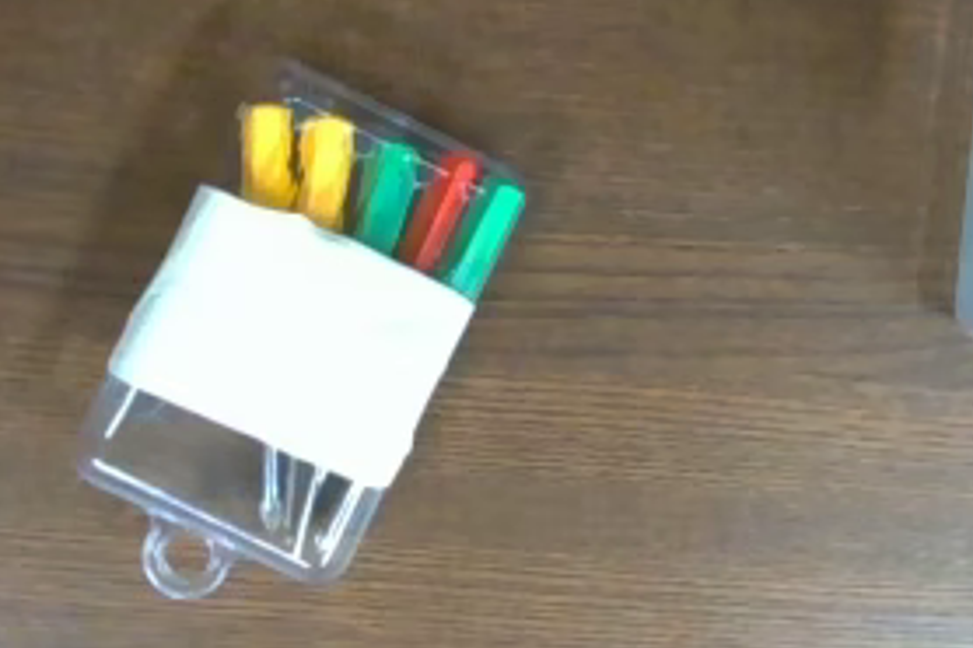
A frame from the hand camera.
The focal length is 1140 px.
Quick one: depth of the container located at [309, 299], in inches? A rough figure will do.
10 inches.
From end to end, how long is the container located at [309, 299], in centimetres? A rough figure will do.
14 centimetres.
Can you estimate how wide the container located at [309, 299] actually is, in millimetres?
67 millimetres.
